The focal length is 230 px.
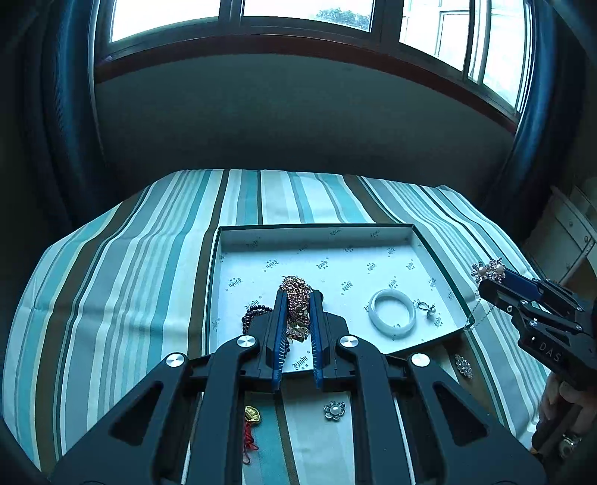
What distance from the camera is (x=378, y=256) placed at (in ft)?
1.17

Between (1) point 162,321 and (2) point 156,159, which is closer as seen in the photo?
(1) point 162,321

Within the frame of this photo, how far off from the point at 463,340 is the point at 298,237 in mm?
301

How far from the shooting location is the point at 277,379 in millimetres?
67

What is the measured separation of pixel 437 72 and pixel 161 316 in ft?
3.78

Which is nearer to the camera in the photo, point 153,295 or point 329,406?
point 329,406

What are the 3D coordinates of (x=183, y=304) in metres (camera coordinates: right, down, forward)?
(-0.146, 0.080, 0.258)

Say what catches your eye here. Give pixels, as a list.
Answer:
- box [440,261]
- gold chain [296,298]

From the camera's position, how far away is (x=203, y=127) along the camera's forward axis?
65.8 cm

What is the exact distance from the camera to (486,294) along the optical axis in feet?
0.46

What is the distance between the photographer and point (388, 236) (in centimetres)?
38.3

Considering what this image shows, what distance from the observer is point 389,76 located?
60.9 cm

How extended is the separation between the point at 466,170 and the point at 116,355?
1403 mm

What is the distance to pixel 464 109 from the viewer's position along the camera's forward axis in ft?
2.26

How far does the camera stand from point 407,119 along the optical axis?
2.380 ft

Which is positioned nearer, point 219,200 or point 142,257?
point 142,257

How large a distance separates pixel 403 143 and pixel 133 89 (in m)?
1.04

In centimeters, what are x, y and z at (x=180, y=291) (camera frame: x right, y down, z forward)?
(-15.7, 6.6, 27.1)
